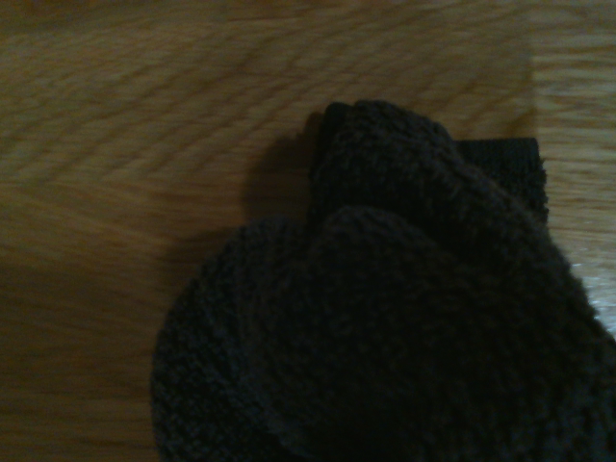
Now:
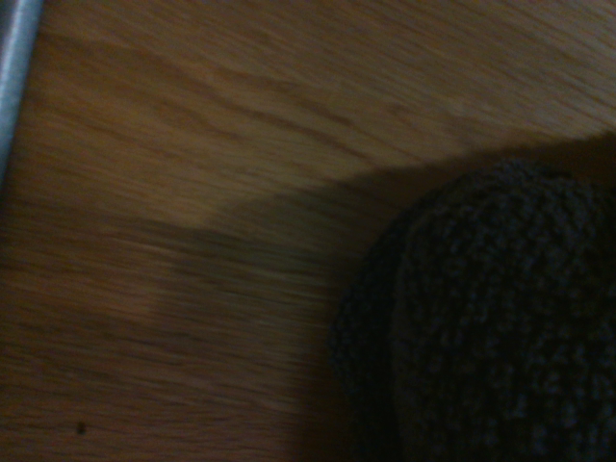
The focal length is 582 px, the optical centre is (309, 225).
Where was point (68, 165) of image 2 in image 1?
out of view
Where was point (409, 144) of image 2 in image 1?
out of view
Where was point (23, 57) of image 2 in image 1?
out of view
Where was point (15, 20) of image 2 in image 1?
out of view
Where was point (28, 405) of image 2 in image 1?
out of view
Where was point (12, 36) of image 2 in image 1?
out of view
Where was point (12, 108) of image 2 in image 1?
out of view
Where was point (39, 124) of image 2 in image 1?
out of view
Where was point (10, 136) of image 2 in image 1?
out of view
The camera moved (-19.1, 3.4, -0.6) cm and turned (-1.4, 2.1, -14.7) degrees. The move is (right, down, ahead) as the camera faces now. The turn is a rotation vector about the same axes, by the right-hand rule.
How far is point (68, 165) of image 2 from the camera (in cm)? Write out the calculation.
Same point in image 1: out of view, so can't triangulate
Depth ≈ 16.9 cm
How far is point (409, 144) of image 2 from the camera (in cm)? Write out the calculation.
Same point in image 1: out of view, so can't triangulate
Depth ≈ 17.7 cm
